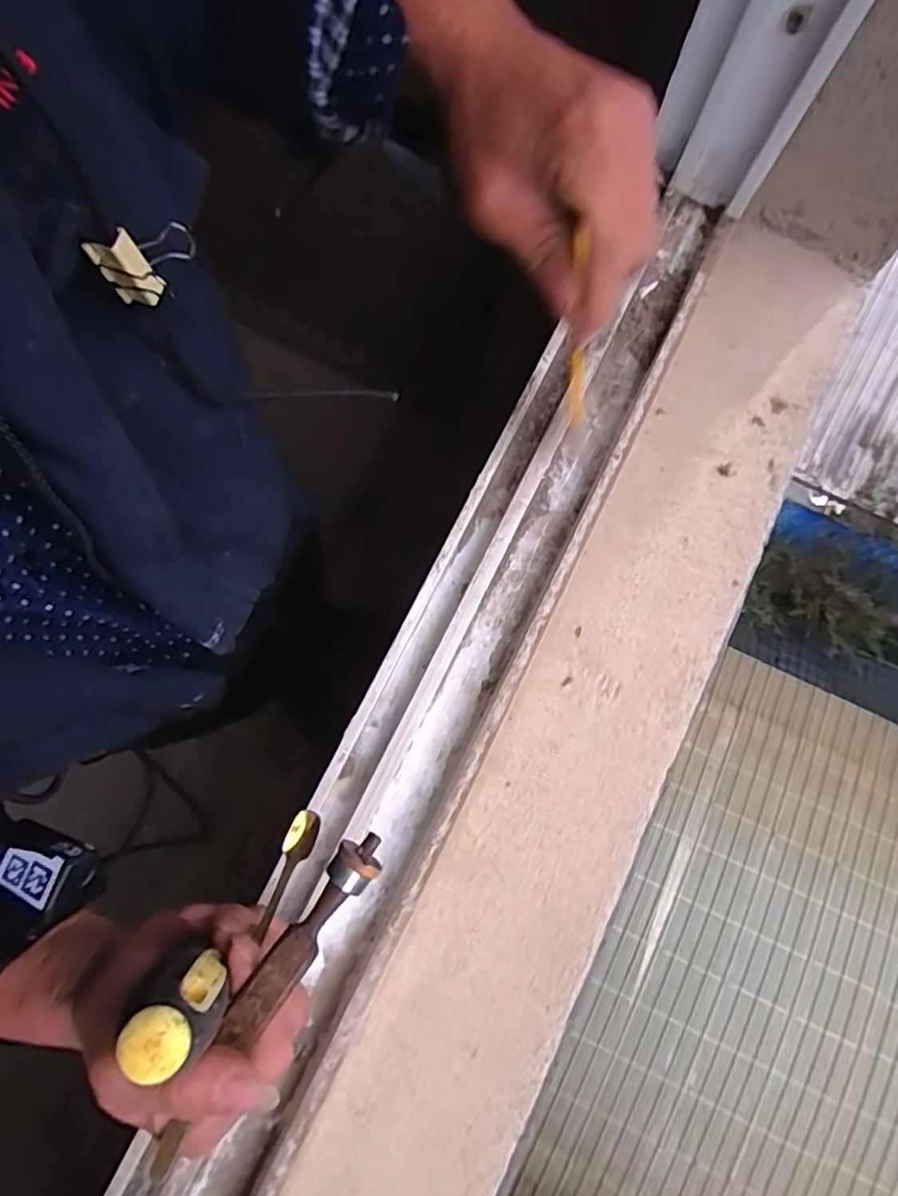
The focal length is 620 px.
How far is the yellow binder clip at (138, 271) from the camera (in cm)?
23.9
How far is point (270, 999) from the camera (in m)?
0.25
